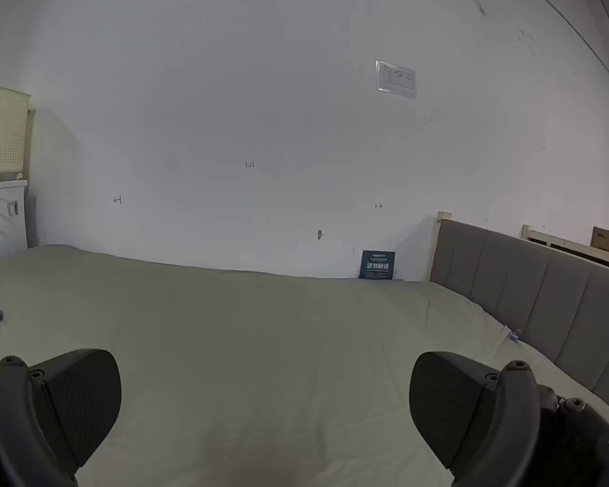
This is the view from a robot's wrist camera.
**At what distance from the camera does the point at (482, 167) appear? Tell me briefly.**
Approximately 124 cm.

**Depth to the point at (248, 43), please. Tell me briefly.**
95 cm or so.

**The point at (370, 262) or the point at (327, 123), which one's closer? Tell me briefly.**
The point at (327, 123).

**What is the depth value of the point at (444, 181)? Tell me briefly.**
Looks like 122 cm.

